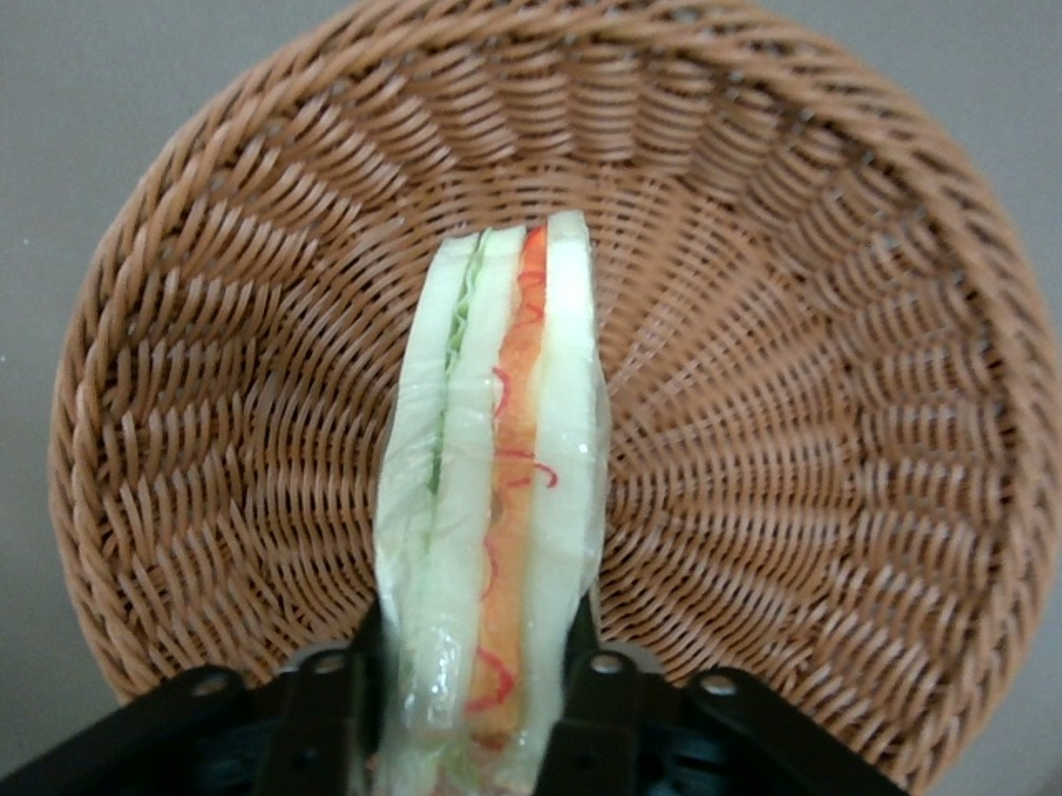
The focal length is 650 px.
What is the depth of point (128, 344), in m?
0.183
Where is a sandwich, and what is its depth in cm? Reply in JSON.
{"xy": [498, 499], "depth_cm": 13.9}
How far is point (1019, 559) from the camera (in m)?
0.181
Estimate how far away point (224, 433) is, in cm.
22.0
